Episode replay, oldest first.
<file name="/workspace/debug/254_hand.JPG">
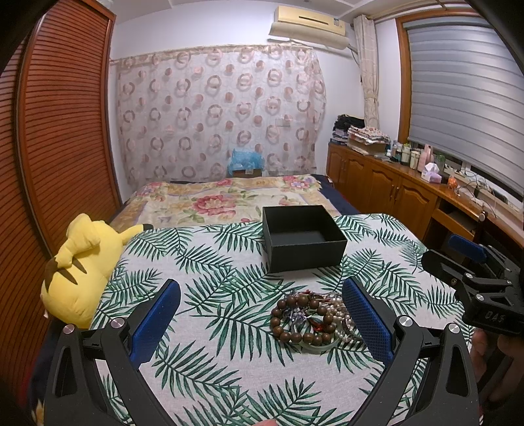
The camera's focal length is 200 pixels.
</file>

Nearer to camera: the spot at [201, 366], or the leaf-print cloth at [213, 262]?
the spot at [201, 366]
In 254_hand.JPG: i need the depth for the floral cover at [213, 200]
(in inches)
49.2 in
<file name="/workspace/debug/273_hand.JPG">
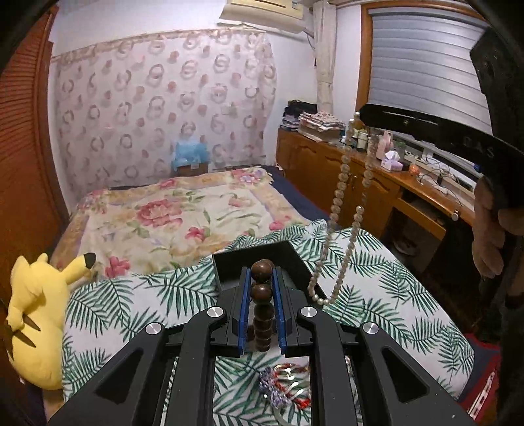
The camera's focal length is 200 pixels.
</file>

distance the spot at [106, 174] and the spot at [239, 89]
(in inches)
62.1 in
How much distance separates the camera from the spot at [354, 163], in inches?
52.9 in
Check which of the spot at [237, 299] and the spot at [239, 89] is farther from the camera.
the spot at [239, 89]
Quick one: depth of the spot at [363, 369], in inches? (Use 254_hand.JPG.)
6.9 in
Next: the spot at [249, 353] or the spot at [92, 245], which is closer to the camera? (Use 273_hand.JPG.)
the spot at [249, 353]
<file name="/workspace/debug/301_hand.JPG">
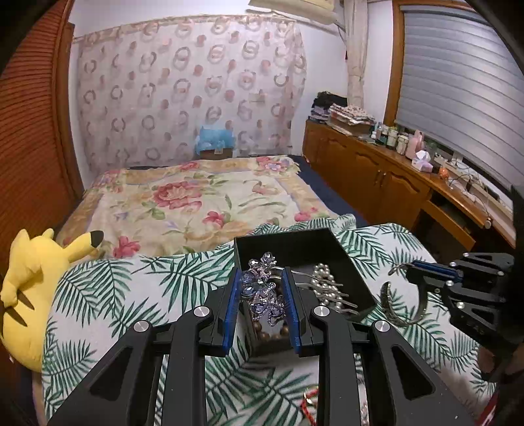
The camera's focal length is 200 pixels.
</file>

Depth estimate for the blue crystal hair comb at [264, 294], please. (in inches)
4.7 in
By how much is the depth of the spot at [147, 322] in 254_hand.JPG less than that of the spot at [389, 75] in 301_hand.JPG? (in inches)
44.4 in
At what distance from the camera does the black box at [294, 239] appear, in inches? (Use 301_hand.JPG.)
10.0 in
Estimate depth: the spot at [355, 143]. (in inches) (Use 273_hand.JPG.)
63.1 in
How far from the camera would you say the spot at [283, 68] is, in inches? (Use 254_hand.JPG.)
65.7 in
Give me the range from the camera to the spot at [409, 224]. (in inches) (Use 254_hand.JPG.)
46.6 in
